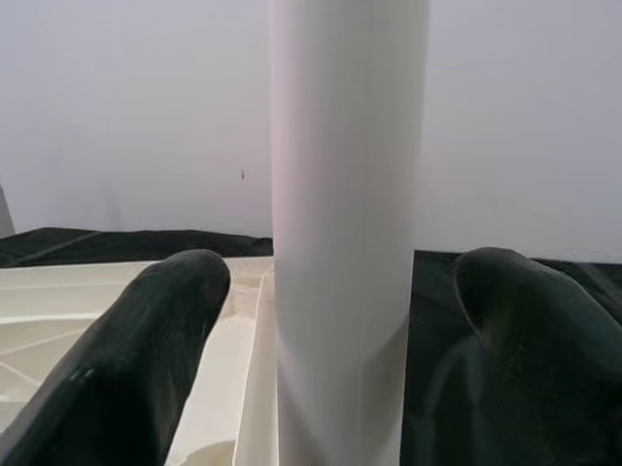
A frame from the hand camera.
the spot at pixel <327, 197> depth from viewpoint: 7.8 cm
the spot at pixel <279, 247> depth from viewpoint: 9.2 cm
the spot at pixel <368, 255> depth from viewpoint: 8.0 cm
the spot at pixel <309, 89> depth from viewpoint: 7.5 cm
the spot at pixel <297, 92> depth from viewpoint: 7.6 cm
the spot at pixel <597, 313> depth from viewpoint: 6.5 cm
